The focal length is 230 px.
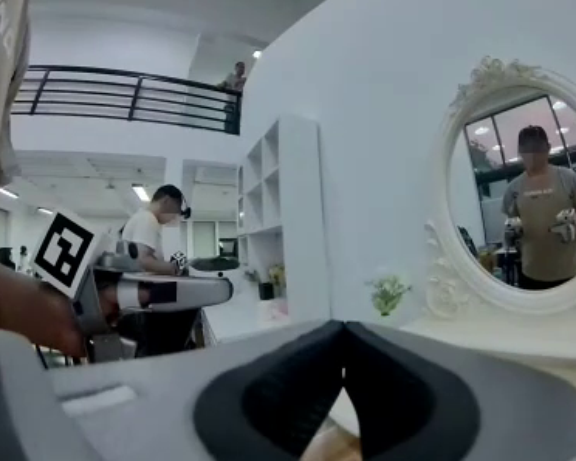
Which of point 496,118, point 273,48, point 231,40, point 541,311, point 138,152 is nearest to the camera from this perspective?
point 541,311

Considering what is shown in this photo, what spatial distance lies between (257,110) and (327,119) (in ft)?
5.621

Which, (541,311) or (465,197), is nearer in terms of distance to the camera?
(541,311)

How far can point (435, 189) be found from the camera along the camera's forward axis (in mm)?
659

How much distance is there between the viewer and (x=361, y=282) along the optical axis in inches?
42.48

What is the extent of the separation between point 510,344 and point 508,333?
57 mm

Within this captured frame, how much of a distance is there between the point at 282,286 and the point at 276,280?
0.073 meters

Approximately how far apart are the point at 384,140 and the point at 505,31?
620mm

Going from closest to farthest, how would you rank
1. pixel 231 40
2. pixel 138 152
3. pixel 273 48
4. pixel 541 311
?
pixel 541 311 → pixel 273 48 → pixel 138 152 → pixel 231 40

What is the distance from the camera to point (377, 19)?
0.865 m

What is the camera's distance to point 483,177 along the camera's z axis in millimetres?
548

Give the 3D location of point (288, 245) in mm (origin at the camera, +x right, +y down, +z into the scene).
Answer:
(3, 79, 1275)

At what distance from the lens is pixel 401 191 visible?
824 millimetres

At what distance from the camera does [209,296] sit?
233 mm

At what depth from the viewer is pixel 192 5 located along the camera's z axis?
3077 mm

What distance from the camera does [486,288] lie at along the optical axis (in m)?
0.510

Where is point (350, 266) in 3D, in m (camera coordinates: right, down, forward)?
(0.309, 0.188, 1.150)

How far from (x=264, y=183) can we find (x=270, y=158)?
0.548 ft

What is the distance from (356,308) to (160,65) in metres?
4.431

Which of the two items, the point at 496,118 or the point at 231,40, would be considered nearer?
the point at 496,118

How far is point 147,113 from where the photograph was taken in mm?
3069

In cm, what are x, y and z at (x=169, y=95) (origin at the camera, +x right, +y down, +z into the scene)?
(-190.7, -198.8, 321.2)
